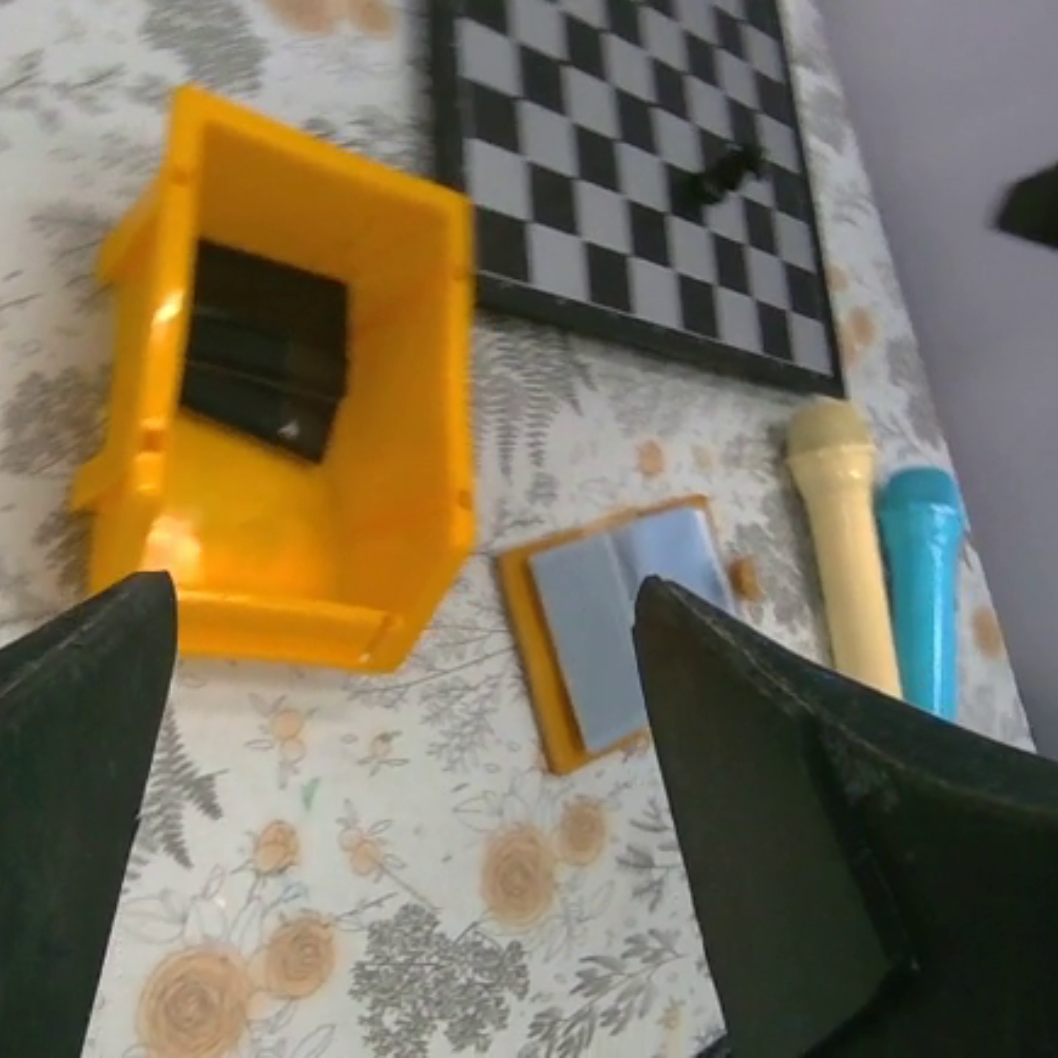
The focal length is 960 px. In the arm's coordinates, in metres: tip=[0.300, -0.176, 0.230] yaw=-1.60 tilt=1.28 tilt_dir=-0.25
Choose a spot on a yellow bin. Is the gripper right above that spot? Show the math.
Yellow bin: at (300, 560)
Where the gripper would land: (36, 709)
Offset right in the picture: about 0.092 m
Offset up in the picture: about 0.063 m
Picture right, in the arm's axes = (cos(yaw), sin(yaw)) = (cos(-1.60), sin(-1.60)) = (-0.029, -1.000)
Picture up, in the arm's axes = (-sin(yaw), cos(yaw)) = (1.000, -0.029)
Move = offset right * picture right + offset up * picture up = 0.092 * (-0.029, -1.000) + 0.063 * (1.000, -0.029) = (0.060, -0.094) m
Target = tip + move = (0.300, -0.176) + (0.060, -0.094) = (0.360, -0.270) m
Length of the move = sqrt(0.060^2 + (-0.094)^2) = 0.112 m
Lined up (within 0.02 m)? 0.112 >= 0.02, so no
